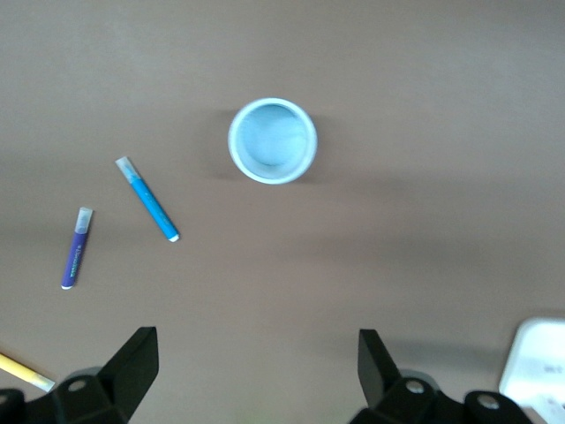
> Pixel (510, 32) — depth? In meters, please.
0.423 m, roughly.
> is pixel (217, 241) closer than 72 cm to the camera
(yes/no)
Yes
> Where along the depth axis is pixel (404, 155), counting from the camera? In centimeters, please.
The depth is 46.5 cm.
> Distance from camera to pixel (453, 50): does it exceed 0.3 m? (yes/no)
Yes
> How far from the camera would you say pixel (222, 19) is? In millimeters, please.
I'd say 413 mm.
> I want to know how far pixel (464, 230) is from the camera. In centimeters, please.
Close to 49.9 cm.
